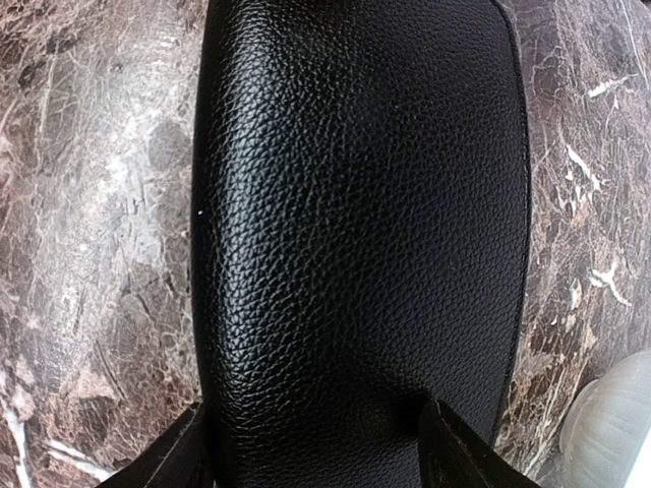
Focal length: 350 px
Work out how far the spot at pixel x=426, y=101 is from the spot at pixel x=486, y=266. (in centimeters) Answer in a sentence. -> A string stretched from the spot at pixel x=426, y=101 to the spot at pixel x=486, y=266 would measure 5.7 centimeters.
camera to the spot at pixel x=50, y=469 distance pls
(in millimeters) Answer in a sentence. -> The estimated depth of the spot at pixel x=50, y=469 from the camera is 89 millimeters.
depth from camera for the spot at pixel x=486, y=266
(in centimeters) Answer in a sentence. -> The distance from the camera to the spot at pixel x=486, y=266 is 10.7 centimeters.
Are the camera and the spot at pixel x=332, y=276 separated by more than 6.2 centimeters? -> Yes
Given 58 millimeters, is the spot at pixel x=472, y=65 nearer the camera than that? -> No
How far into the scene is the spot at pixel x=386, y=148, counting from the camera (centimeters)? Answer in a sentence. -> Along the camera's viewing axis, the spot at pixel x=386, y=148 is 9.0 centimeters out.
